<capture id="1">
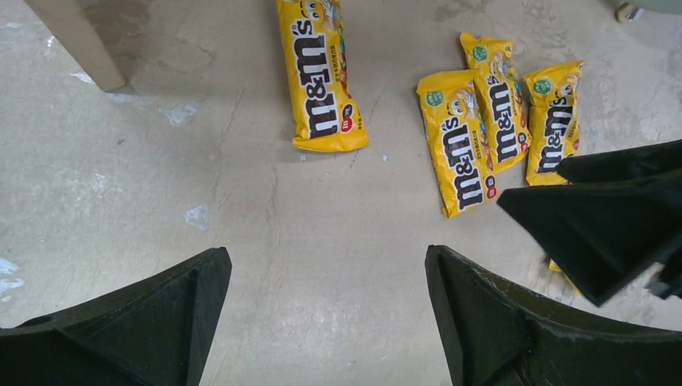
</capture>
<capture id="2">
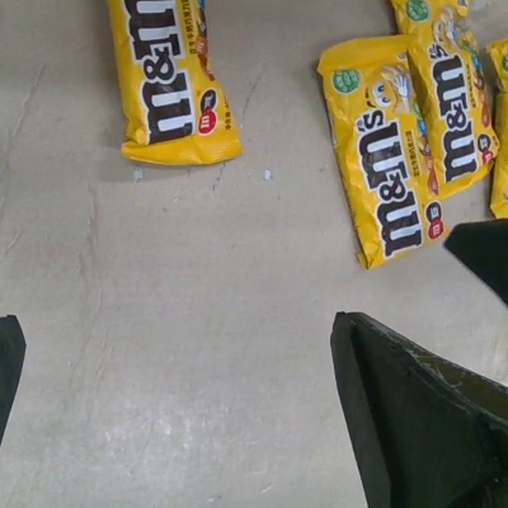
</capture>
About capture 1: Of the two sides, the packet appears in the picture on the right.
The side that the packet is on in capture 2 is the right.
